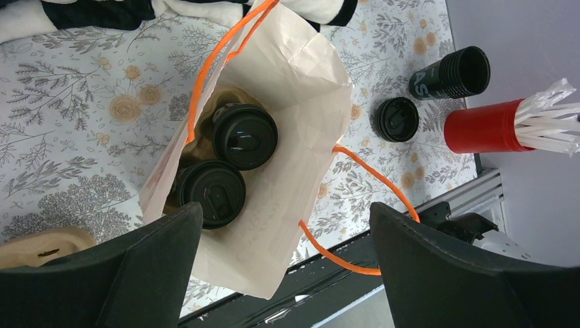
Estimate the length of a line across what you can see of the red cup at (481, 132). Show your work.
Real span ≈ 14.9 cm
Edge pixels: (444, 139), (515, 126)
Apparent span = √((515 − 444)² + (139 − 126)²) = 72 px
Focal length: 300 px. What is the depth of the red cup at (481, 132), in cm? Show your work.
Depth = focal length × real span ÷ apparent span = 300 × 14.9 ÷ 72 = 62.1 cm
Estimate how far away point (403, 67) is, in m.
0.642
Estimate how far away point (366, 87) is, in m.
0.604
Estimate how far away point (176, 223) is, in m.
0.113
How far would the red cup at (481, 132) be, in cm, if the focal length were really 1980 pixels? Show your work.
Depth = focal length × real span ÷ apparent span = 1980 × 14.9 ÷ 72 = 409.8 cm
